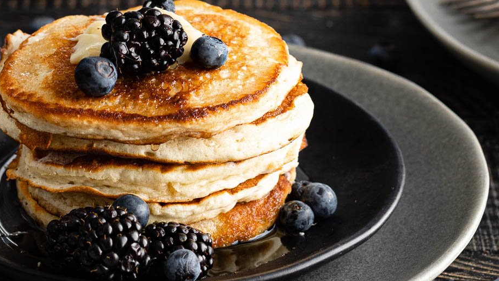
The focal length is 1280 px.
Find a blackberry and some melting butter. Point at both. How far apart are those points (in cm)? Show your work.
Blackberry: at (99, 244), depth ≈ 39.4 cm
Melting butter: at (97, 40), depth ≈ 43.1 cm
Difference in the image plane ≈ 6.7 cm
Depth difference = 43.1 − 39.4 = 3.7 cm
Distance = √(difference in the image plane² + depth difference²) = √(6.7² + 3.7²) = 7.7 cm
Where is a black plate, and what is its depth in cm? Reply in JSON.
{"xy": [233, 270], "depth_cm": 42.0}
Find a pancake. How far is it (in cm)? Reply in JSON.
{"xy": [147, 96], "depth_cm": 41.7}
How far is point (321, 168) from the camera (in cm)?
47.2
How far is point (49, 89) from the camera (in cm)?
42.3
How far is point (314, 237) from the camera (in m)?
0.434
